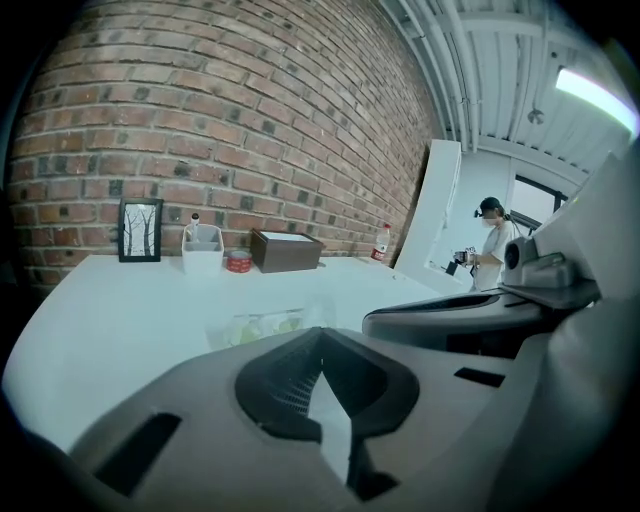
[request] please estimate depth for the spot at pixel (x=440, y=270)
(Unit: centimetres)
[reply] Roughly 115.9 cm
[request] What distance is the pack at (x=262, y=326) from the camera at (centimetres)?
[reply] Roughly 14.8 cm
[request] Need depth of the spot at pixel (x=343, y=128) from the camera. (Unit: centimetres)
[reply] Roughly 49.4 cm
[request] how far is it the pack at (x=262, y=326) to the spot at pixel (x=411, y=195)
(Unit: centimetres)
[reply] Roughly 142.9 cm
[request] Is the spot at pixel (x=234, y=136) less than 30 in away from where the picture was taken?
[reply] Yep
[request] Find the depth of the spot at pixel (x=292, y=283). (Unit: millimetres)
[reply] Roughly 385 mm
